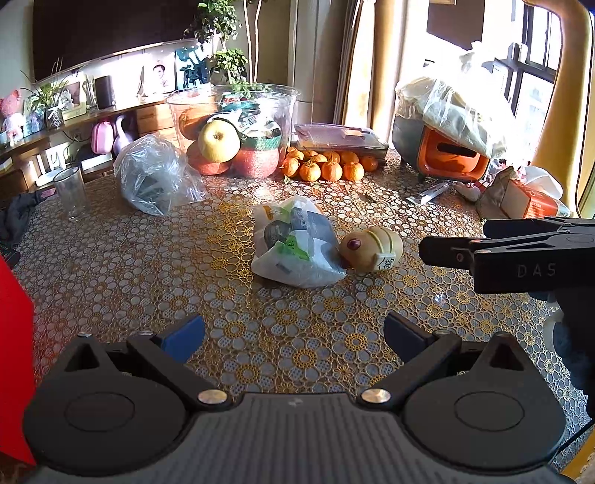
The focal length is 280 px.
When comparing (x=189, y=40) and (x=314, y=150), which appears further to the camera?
(x=189, y=40)

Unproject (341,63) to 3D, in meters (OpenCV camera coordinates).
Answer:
(0.246, -0.987, 1.241)

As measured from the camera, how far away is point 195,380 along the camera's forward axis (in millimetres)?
66

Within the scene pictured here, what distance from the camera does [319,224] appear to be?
0.29m

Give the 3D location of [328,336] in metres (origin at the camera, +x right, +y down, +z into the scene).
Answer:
(0.029, 0.078, 0.237)

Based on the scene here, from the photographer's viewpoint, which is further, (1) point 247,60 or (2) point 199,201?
(1) point 247,60

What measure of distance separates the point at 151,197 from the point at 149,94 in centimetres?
155.0

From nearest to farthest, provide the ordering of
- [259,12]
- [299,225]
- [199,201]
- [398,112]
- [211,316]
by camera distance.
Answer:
1. [211,316]
2. [299,225]
3. [199,201]
4. [398,112]
5. [259,12]

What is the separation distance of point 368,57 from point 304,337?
1490 mm

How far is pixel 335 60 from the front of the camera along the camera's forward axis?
127.0 centimetres

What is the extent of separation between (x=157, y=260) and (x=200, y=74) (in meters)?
1.64

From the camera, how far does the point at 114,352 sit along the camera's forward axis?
0.247 ft

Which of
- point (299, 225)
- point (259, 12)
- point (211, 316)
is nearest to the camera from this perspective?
point (211, 316)

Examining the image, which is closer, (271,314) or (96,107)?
(271,314)

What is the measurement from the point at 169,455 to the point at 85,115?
190.5cm

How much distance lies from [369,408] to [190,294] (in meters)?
0.24

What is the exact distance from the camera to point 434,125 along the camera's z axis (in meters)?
0.40

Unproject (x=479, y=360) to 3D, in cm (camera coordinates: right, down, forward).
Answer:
(5.6, 3.4, 6.6)

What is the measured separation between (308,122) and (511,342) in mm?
1677

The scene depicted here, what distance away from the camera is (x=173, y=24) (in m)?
1.12

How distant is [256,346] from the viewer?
0.738 feet

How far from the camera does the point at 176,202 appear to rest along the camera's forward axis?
1.237 ft

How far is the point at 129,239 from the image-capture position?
12.77 inches
